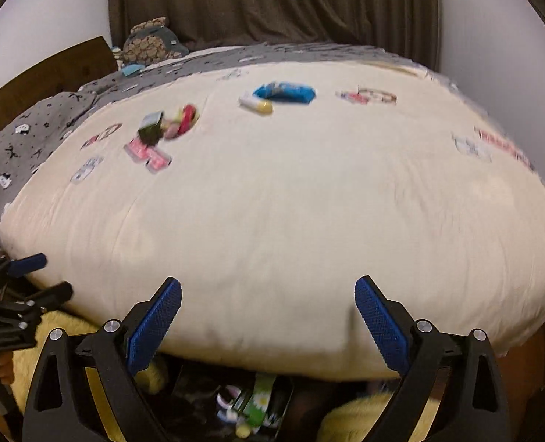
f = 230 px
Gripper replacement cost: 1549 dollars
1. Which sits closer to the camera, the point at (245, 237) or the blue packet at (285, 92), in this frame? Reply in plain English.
For the point at (245, 237) versus the blue packet at (285, 92), closer to the camera is the point at (245, 237).
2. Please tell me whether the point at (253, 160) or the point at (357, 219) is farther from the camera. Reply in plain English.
Ranking the point at (253, 160) and the point at (357, 219) by depth, the farther comes out as the point at (253, 160).
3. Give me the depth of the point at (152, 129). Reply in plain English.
The point at (152, 129) sits 26.7 cm from the camera.
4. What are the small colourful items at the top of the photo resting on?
A bed with a cream cover
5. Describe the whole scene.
A large bed with a cream cover fills most of the view, with a few small colourful items scattered toward its far side. Black gripper fingers with blue pads reach in from the bottom of the photo. Below the edge of the bed, there is a dark area holding some small objects, with yellowish fabric on either side.
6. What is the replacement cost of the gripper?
The gripper replacement cost is 1549 dollars.
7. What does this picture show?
It shows a cream-covered bed with several small items on it, seen from behind black gripper fingers with blue pads.
